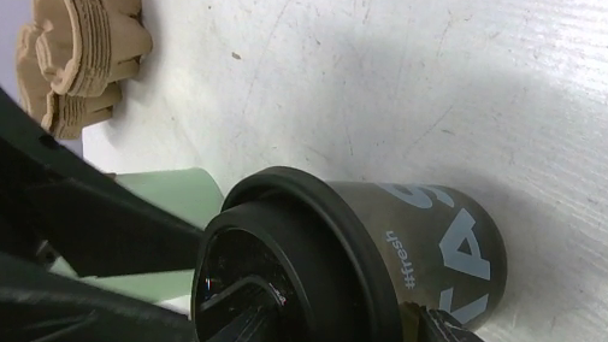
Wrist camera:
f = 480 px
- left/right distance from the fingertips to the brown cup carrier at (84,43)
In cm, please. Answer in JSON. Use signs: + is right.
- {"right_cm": -21.1}
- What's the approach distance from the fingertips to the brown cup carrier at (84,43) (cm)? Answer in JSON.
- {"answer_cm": 28.1}
